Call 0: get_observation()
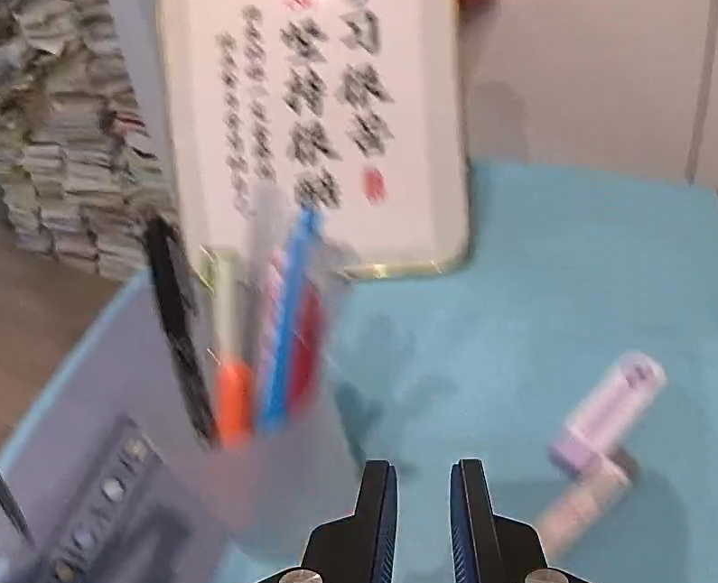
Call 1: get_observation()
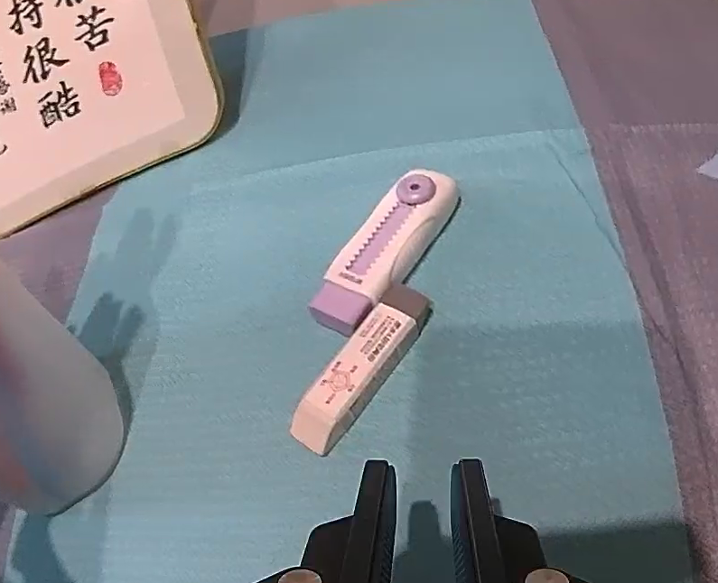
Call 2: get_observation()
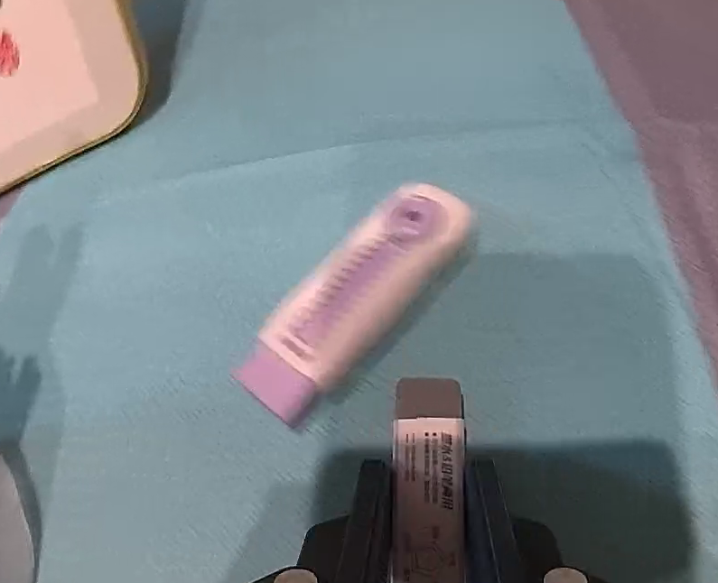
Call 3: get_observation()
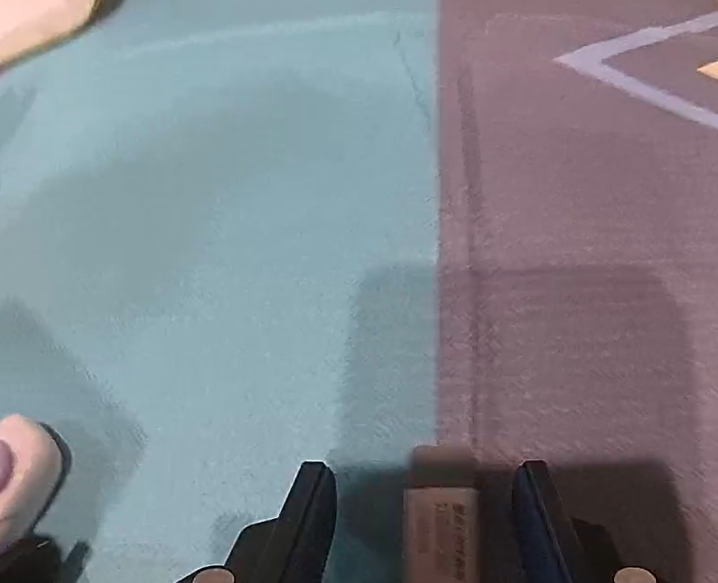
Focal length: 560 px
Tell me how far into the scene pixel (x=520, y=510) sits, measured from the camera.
The depth is 10.5 centimetres.
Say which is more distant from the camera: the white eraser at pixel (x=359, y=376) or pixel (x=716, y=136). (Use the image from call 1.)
Pixel (x=716, y=136), by depth.
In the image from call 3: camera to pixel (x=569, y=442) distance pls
Looks like 12.8 centimetres.
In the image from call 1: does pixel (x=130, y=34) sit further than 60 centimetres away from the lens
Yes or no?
no
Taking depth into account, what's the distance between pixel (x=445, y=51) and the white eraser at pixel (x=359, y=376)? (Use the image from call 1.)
Approximately 21.9 centimetres.
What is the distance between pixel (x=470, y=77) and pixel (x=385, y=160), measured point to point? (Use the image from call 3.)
Just about 5.4 centimetres.
